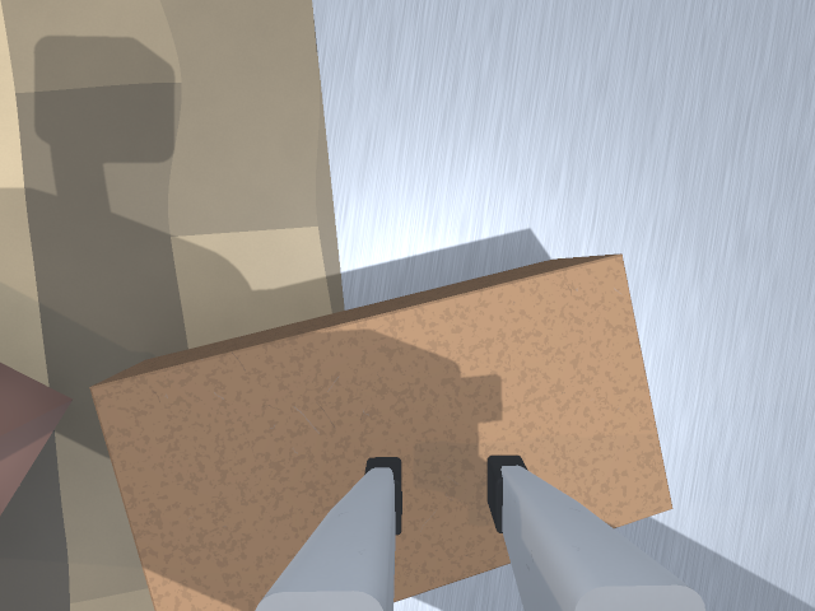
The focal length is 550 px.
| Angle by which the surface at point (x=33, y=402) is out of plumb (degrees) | 0 degrees |
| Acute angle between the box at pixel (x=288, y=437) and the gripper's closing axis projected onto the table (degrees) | 12 degrees |
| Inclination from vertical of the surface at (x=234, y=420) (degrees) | 90 degrees |
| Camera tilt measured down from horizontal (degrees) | 80 degrees |
